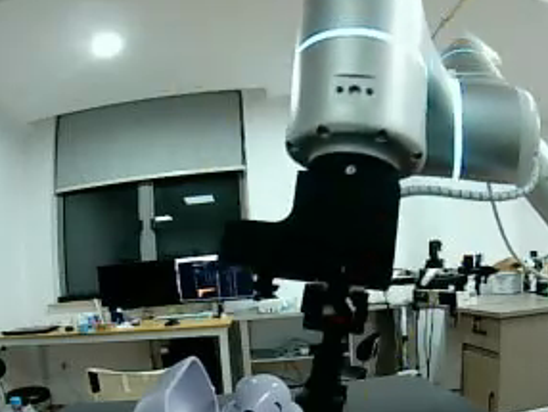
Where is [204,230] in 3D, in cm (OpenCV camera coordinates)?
(-52.7, 18.2, 302.6)

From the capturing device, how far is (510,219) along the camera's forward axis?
9.737ft

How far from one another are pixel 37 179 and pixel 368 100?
3.39 metres

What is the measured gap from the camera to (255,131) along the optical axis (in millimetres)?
3120

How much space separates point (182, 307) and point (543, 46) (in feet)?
10.28

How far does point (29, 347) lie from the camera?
241.7 cm

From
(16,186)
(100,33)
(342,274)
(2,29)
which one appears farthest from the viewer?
(16,186)

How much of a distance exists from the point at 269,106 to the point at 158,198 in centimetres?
112.8

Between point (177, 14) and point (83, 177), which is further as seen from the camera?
point (83, 177)

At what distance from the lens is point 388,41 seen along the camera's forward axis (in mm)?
247

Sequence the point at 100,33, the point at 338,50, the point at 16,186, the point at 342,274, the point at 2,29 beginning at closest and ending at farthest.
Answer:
the point at 342,274 < the point at 338,50 < the point at 2,29 < the point at 100,33 < the point at 16,186

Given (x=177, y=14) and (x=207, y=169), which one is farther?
(x=207, y=169)

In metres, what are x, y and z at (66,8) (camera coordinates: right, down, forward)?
(-1.063, -1.136, 1.787)

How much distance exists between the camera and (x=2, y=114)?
261.5cm

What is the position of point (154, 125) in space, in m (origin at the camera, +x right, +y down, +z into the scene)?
(-0.940, -0.679, 3.120)

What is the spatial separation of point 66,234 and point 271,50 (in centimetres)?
210.5

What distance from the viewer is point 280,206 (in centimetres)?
300.8

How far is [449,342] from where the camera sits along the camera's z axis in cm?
200.3

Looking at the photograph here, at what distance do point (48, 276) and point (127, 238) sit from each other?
28.01 inches

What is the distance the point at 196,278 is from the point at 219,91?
4.983ft

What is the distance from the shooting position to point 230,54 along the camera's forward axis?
2.61 meters

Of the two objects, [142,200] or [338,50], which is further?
[142,200]

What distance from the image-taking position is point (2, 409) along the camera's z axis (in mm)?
1922
